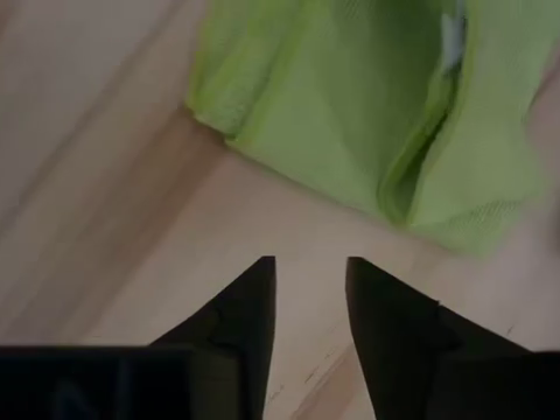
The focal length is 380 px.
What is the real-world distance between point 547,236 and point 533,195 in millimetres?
30

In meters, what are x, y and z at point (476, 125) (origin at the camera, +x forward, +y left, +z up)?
(0.182, -0.095, 0.041)

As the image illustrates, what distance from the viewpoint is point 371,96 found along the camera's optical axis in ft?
0.550

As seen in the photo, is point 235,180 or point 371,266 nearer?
point 371,266

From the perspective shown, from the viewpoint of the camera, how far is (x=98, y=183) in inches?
5.70

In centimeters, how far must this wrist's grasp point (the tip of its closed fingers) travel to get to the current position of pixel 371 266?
1.8

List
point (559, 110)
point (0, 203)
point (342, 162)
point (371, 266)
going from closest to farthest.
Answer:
point (371, 266) < point (0, 203) < point (342, 162) < point (559, 110)

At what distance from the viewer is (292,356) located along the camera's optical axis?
182 millimetres

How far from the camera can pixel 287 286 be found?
0.175m

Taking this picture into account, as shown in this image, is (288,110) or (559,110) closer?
(288,110)

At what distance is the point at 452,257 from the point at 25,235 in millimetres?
196

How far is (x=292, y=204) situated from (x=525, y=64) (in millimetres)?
136

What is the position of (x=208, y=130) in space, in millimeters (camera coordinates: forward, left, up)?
(152, 29, 32)

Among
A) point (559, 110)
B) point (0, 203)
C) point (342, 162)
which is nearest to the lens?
point (0, 203)

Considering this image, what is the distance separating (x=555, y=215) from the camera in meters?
0.214

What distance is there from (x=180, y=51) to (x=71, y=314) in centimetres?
11.2

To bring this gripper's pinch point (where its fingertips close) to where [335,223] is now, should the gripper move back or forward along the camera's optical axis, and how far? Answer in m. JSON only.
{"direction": "forward", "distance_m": 0.066}

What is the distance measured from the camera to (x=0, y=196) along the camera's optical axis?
137mm

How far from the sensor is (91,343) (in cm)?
15.5

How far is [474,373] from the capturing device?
1.88 inches

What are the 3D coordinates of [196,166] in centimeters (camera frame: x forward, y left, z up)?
(15.4, 3.4, 1.8)

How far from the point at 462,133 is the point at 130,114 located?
15.0 cm

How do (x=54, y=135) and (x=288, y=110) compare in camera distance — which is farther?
(x=288, y=110)

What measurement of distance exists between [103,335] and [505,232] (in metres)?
0.207

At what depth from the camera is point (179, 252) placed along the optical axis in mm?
158

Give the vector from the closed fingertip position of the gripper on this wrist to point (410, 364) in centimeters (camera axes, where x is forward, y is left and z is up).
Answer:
(-4.4, -1.2, -0.7)

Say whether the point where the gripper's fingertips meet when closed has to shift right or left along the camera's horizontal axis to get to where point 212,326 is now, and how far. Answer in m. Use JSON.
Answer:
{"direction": "left", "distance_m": 0.023}
